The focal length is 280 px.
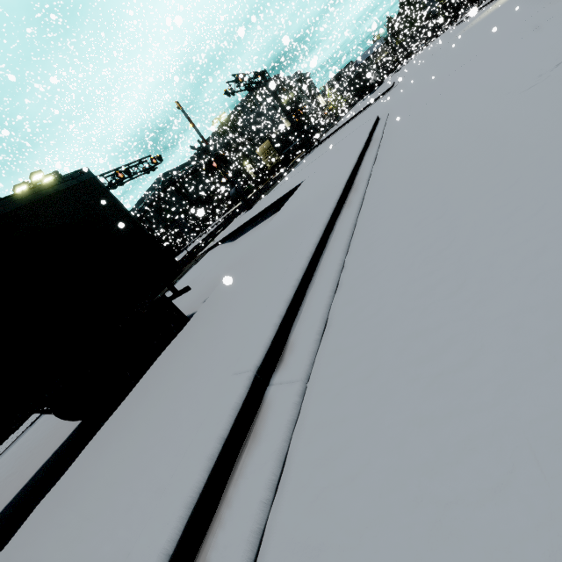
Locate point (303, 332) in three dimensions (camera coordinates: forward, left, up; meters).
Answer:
(2.82, -0.23, -0.52)

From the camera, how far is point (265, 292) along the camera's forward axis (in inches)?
151

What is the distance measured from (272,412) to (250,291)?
7.53 feet

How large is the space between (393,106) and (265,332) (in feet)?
50.9

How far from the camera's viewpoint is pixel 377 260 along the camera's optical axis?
316 centimetres

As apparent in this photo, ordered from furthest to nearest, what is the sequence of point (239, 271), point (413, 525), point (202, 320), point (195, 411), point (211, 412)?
point (239, 271) → point (202, 320) → point (195, 411) → point (211, 412) → point (413, 525)

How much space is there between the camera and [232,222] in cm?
1944

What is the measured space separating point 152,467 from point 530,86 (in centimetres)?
690

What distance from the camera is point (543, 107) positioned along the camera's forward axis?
3459mm

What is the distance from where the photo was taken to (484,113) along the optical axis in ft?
15.3

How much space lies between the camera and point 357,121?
2158 cm

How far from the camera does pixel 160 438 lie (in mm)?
2607

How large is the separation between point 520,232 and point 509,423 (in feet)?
5.00

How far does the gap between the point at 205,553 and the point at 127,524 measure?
704mm

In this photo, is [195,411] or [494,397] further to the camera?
[195,411]

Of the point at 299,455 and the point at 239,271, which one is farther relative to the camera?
the point at 239,271

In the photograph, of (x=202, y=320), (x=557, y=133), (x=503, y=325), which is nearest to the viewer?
(x=503, y=325)

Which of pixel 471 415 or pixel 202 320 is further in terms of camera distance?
pixel 202 320

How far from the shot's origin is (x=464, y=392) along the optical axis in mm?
1487

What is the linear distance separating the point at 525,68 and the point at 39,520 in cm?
965

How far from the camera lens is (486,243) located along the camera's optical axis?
2.24m

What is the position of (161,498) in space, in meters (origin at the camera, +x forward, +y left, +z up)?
(1.88, 0.80, -1.46)

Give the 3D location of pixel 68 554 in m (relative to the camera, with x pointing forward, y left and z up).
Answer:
(2.12, 1.60, -2.06)
